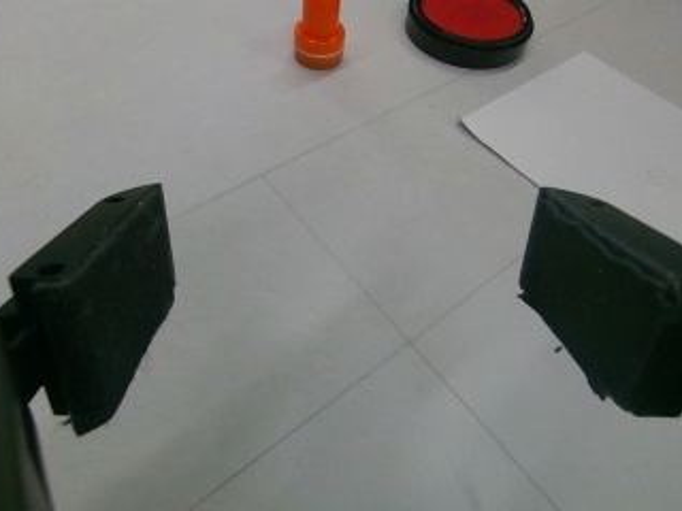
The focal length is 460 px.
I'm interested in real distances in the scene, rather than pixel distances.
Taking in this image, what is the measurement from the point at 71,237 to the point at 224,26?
0.675 feet

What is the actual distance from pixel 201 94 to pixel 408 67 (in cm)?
10.5

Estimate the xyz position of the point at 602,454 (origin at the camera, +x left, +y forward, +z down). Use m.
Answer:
(-0.078, 0.142, 0.060)

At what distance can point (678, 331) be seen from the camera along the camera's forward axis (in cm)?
7.1

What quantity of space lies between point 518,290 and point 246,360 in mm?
100

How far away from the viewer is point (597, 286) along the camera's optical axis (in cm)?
8.3

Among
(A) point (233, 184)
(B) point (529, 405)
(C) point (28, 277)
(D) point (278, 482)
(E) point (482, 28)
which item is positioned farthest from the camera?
(E) point (482, 28)

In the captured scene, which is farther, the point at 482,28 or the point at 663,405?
the point at 482,28

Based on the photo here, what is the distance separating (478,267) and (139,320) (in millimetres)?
127

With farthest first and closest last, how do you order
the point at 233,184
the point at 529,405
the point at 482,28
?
the point at 482,28 > the point at 233,184 > the point at 529,405

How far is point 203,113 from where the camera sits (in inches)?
8.02

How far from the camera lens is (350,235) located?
0.577ft

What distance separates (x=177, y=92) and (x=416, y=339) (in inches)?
6.10

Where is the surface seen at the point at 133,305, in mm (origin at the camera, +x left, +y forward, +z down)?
(38, 82, 9)

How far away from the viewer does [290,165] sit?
193 millimetres

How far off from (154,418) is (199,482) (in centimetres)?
2.3

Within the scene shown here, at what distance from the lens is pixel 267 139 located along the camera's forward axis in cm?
19.9

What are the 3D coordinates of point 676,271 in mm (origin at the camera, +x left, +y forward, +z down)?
(-50, 71, 2)

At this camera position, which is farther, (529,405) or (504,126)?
(504,126)

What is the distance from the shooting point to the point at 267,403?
0.454ft

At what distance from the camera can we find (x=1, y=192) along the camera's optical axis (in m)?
0.168

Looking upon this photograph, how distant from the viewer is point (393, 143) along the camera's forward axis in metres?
0.206

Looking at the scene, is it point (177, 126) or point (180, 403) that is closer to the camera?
point (180, 403)
